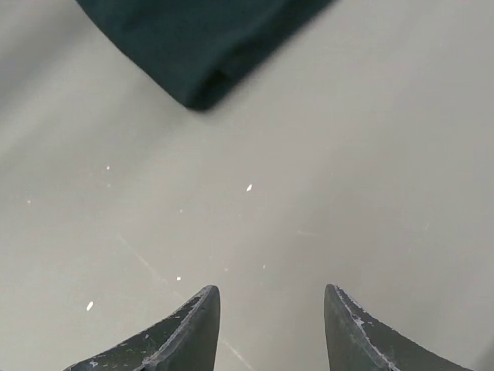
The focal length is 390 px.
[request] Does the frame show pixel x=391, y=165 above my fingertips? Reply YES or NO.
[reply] YES
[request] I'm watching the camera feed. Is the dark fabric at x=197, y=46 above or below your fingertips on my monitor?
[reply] above
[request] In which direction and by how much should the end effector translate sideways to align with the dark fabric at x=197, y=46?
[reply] 8.0 cm left
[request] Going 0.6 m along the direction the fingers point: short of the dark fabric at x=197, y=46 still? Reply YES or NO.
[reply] NO
